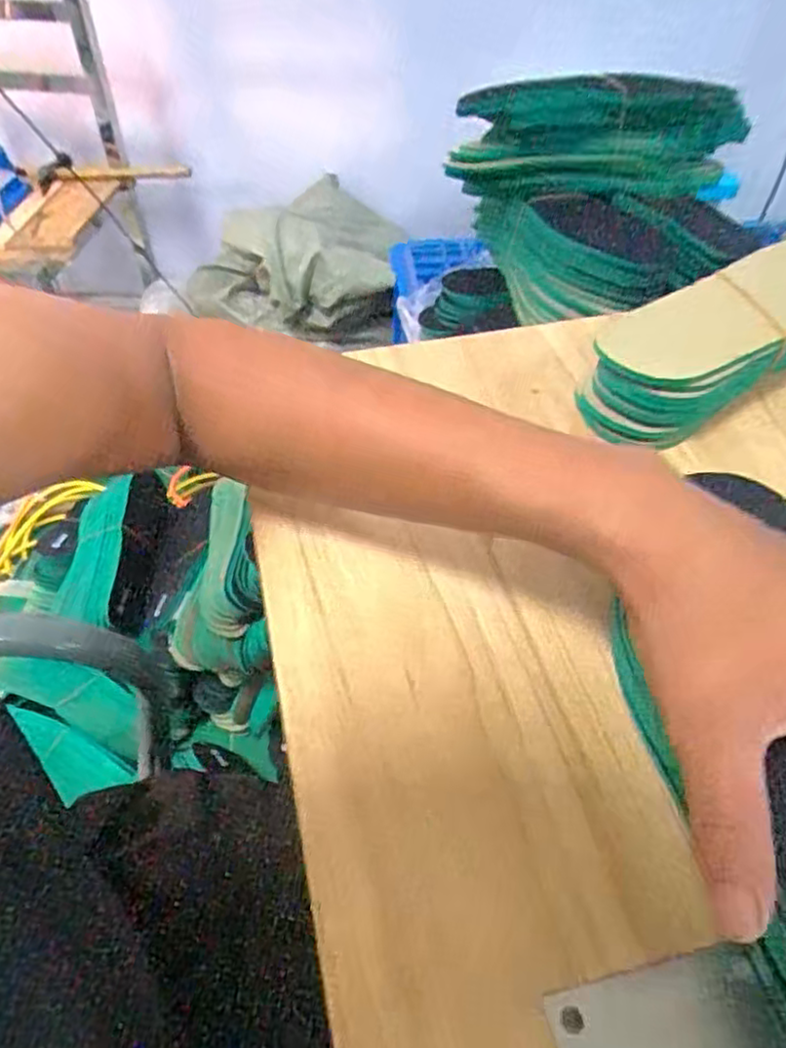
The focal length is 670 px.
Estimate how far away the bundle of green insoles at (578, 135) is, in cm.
76.5
